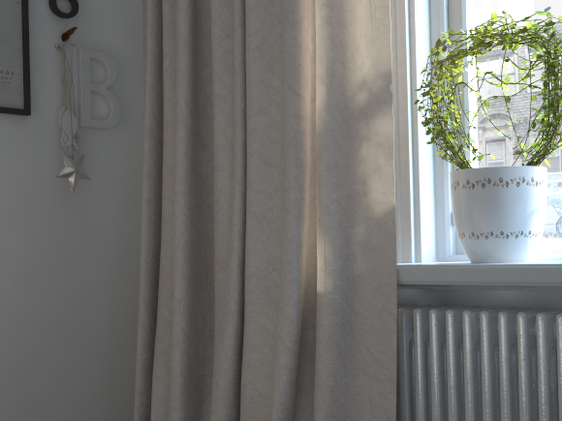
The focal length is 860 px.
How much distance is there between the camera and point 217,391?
2155 millimetres

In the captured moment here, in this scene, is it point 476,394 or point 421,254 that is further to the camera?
point 421,254

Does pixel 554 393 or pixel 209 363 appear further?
pixel 209 363

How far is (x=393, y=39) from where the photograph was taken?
2.16m

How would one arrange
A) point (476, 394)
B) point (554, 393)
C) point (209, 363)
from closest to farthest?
1. point (554, 393)
2. point (476, 394)
3. point (209, 363)

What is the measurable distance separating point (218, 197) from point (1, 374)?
807 mm

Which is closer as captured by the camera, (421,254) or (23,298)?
(421,254)

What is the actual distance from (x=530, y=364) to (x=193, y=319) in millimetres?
889

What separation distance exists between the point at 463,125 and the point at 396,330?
569 millimetres

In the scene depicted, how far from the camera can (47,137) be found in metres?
2.54

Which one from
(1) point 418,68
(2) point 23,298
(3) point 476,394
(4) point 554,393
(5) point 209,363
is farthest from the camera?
(2) point 23,298

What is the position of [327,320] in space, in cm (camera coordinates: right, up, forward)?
(11, -25, 197)

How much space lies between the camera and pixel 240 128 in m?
2.18

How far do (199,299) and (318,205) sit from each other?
1.62 ft

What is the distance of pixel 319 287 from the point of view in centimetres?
199

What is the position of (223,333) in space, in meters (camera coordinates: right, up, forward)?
(-0.15, -0.31, 2.16)

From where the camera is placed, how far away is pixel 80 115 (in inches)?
103

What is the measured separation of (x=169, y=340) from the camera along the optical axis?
232 centimetres

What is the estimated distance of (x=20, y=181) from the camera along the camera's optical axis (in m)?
2.47

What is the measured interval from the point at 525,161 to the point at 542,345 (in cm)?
41

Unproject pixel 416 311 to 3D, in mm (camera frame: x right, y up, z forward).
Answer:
(307, -229, 1948)

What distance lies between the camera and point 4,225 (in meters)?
2.42

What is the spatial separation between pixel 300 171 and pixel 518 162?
1.74ft
